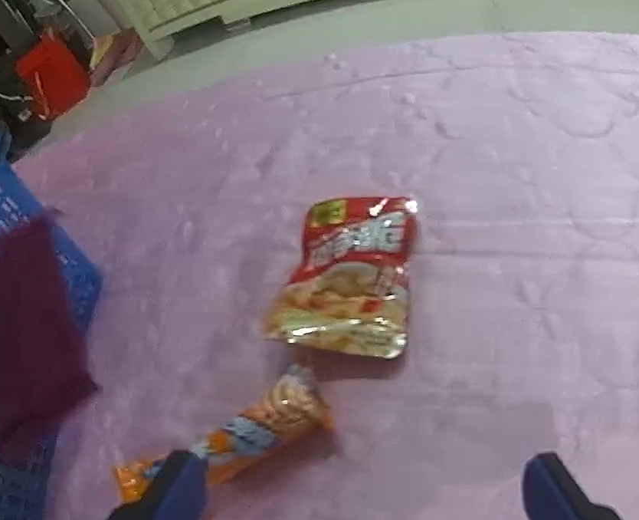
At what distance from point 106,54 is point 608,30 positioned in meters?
1.679

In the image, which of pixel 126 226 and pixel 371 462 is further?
pixel 126 226

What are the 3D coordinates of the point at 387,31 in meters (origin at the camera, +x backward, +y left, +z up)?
(-1.084, -0.154, 0.578)

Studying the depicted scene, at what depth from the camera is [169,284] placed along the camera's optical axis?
0.250m

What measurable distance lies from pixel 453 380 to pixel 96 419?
7.45 inches

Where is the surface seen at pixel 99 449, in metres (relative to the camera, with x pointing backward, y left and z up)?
(-0.221, 0.121, -0.096)

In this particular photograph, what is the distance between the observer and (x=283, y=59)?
1.157 meters

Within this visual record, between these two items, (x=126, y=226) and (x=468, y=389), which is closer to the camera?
(x=468, y=389)

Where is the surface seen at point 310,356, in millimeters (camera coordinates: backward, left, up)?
(-200, 4, -41)

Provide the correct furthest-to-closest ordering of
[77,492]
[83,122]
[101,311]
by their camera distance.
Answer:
[83,122]
[101,311]
[77,492]

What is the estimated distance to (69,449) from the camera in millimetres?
229

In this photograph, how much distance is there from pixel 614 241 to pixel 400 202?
0.100 metres

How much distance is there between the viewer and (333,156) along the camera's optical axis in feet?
0.838

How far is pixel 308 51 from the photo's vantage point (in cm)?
114.0

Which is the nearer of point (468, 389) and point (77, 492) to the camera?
point (468, 389)

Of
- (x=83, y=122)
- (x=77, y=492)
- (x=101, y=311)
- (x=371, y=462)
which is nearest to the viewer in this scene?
(x=371, y=462)

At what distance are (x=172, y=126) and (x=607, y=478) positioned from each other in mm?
333

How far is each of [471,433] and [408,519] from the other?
41 millimetres

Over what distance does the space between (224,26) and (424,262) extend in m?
1.433

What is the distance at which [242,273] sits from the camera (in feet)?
0.770

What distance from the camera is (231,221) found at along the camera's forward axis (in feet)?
0.831

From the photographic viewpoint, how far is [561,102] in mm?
229

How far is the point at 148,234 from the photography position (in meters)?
0.273
